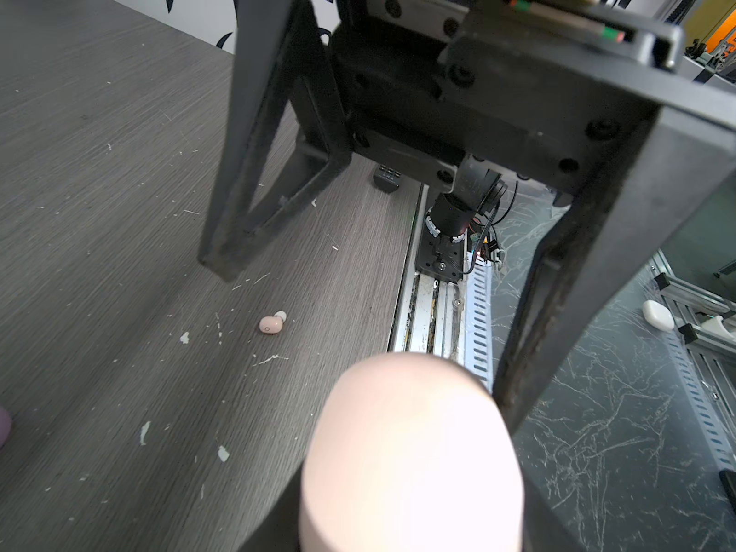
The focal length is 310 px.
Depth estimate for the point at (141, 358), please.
30.0 cm
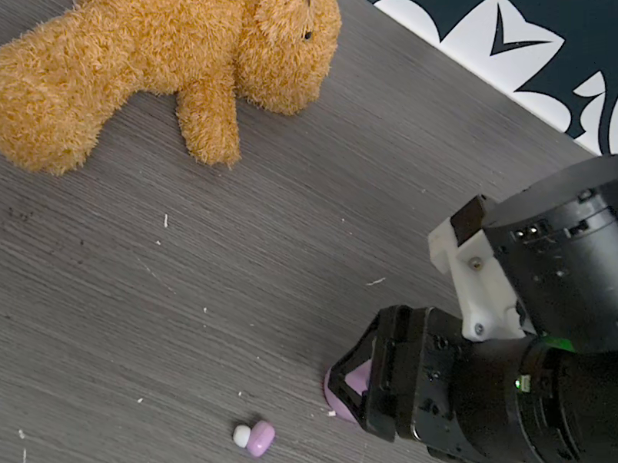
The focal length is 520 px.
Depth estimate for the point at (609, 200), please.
19.1 cm
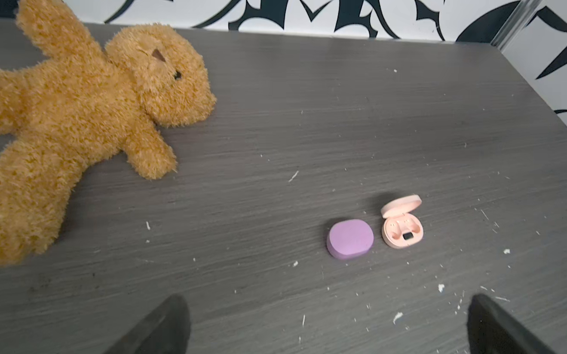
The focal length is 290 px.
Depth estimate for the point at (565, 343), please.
34.6 cm
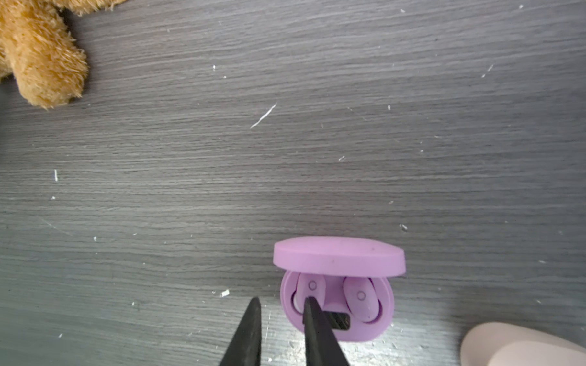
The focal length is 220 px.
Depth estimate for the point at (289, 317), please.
11.9 cm
